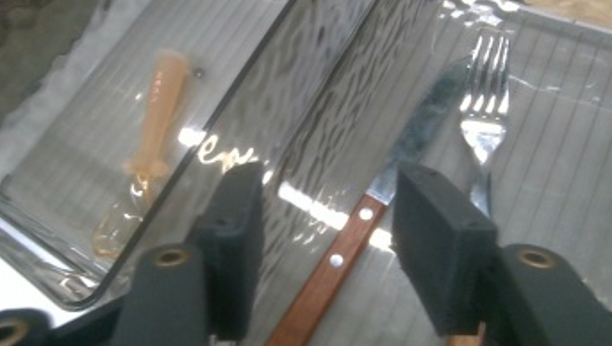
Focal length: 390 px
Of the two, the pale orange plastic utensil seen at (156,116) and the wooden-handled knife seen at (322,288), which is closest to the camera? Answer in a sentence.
Of the wooden-handled knife seen at (322,288) and the pale orange plastic utensil seen at (156,116), the one nearer the lens is the wooden-handled knife.
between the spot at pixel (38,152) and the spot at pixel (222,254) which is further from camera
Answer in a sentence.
Checking the spot at pixel (38,152) against the spot at pixel (222,254), the farther from the camera turns out to be the spot at pixel (38,152).
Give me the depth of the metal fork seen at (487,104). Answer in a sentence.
The camera is separated from the metal fork seen at (487,104) by 218 mm.
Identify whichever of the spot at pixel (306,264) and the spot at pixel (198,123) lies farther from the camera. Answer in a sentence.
Of the pair the spot at pixel (306,264) and the spot at pixel (198,123), the one farther out is the spot at pixel (198,123).
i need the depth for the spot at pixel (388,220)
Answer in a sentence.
The distance from the camera to the spot at pixel (388,220) is 200 mm.
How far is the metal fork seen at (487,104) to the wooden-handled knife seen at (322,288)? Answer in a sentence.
The distance from the metal fork seen at (487,104) to the wooden-handled knife seen at (322,288) is 136 mm.
